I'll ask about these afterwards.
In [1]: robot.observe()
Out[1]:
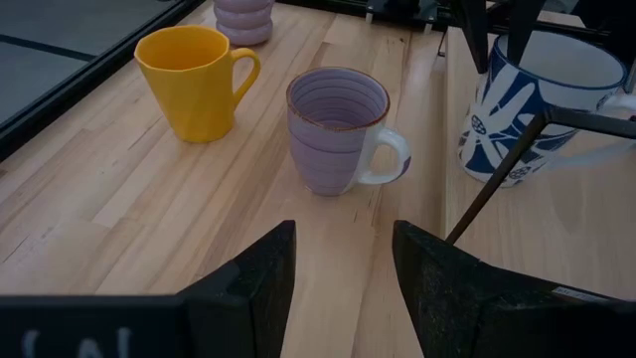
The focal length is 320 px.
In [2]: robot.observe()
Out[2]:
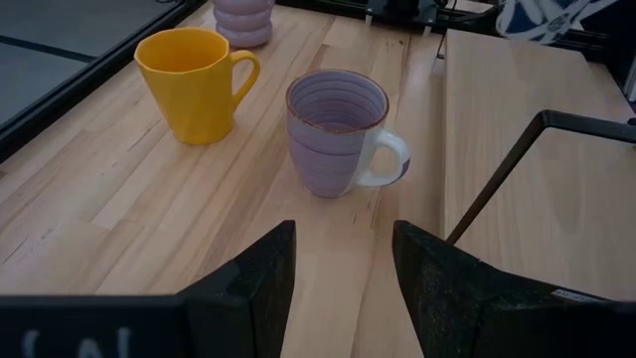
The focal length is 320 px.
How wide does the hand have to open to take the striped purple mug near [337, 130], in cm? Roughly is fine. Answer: around 8 cm
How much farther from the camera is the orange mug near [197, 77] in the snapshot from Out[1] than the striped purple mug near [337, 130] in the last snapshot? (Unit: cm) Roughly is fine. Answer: 5 cm
